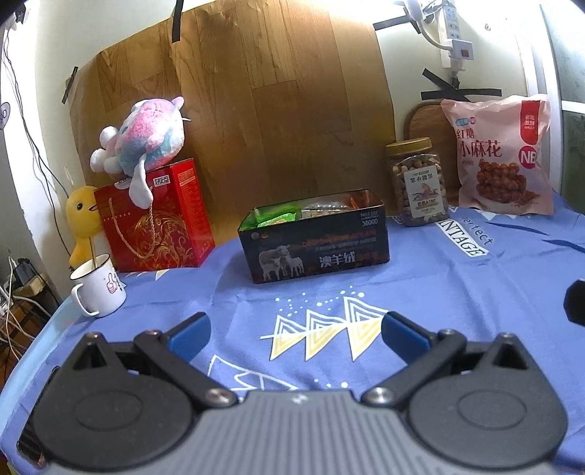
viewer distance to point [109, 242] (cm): 48
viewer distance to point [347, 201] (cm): 47
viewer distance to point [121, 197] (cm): 43
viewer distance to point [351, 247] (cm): 37
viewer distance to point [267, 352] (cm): 27
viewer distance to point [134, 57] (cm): 40
